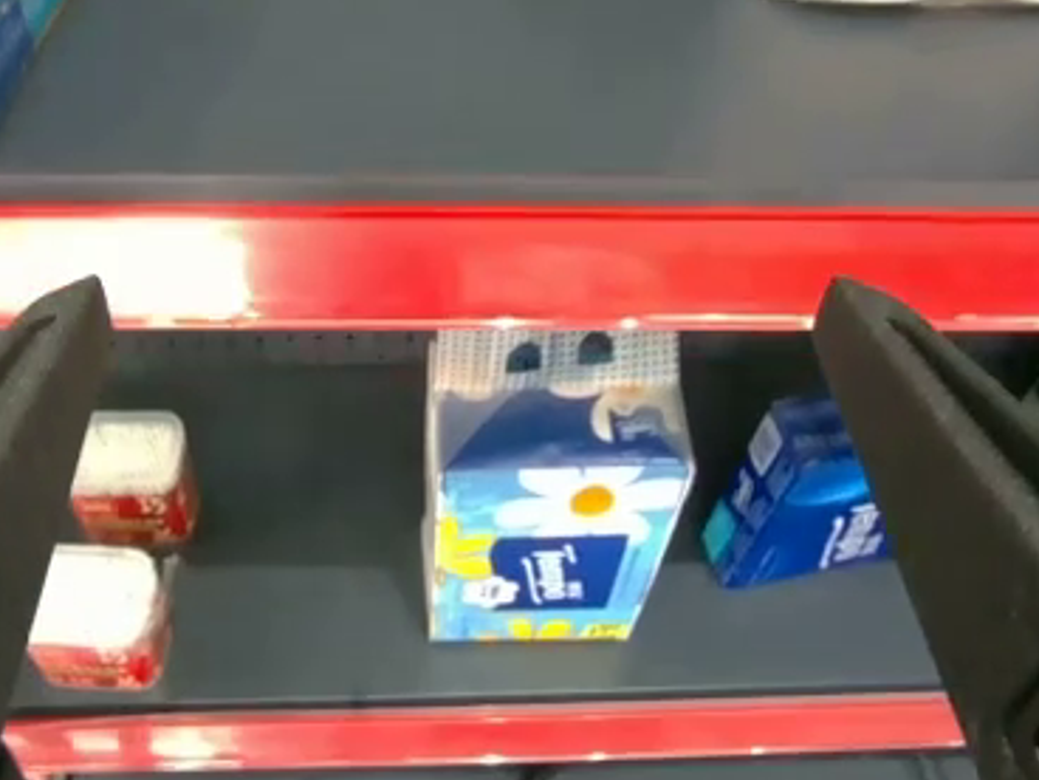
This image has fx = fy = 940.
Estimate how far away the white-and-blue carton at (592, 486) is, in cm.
49.9
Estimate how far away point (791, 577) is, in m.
0.66
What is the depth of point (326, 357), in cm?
78.2
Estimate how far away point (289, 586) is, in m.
0.66
